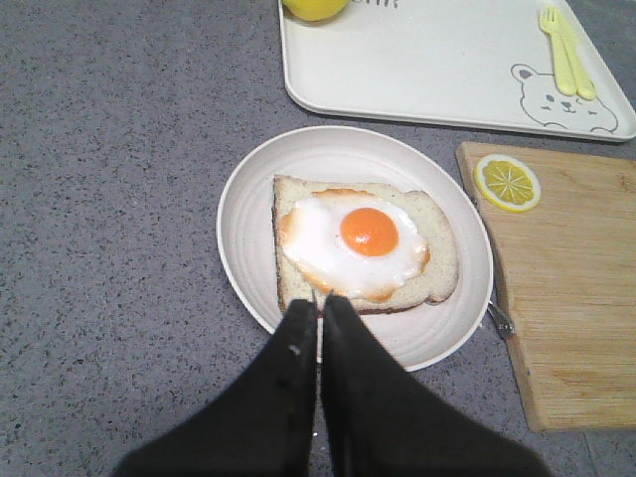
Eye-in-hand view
Q: In this picture, how far from the camera is point (x=308, y=362)? Use millimeters.
A: In this image, the depth of point (x=308, y=362) is roughly 93 millimeters.
Q: Are the camera and point (x=203, y=391) less than 600 millimeters apart? Return a boolean.
A: true
Q: What distance separates point (x=475, y=152) from the camera? Use millimeters.
A: The distance from the camera to point (x=475, y=152) is 434 millimeters.
Q: Tell me the distance from the camera to point (x=230, y=24). Use millimeters.
A: The estimated depth of point (x=230, y=24) from the camera is 477 millimeters.
Q: Distance from point (x=308, y=362) to point (x=201, y=158)? Use millimeters.
A: Measured in 3D, the distance from point (x=201, y=158) to point (x=308, y=362) is 309 millimeters.
